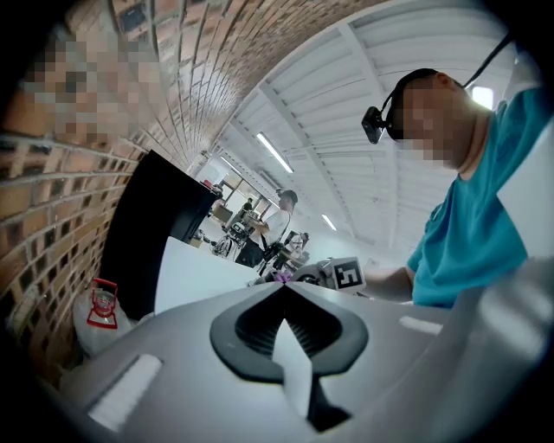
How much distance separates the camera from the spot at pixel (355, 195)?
About 300.1 centimetres.
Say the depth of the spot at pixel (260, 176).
About 454.7 centimetres.
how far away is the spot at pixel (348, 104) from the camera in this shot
About 126.5 centimetres.
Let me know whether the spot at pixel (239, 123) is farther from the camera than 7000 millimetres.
No.
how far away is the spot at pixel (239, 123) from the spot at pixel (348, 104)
About 273.7 centimetres.
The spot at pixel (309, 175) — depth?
About 345.0 centimetres.
